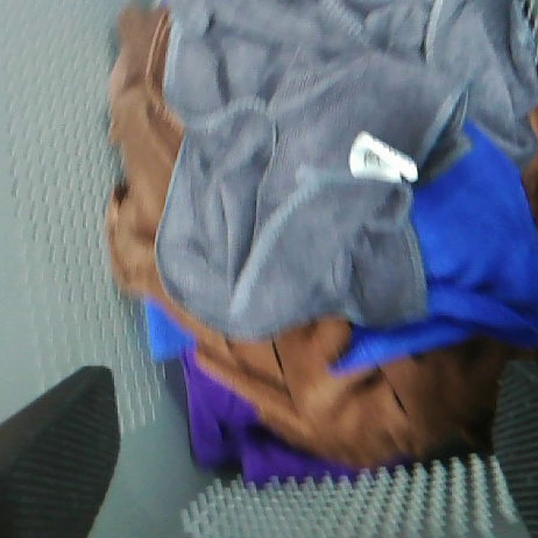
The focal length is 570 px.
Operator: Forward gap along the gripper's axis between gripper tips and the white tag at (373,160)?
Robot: about 13.9 cm
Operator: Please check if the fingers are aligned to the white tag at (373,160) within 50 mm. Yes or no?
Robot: yes
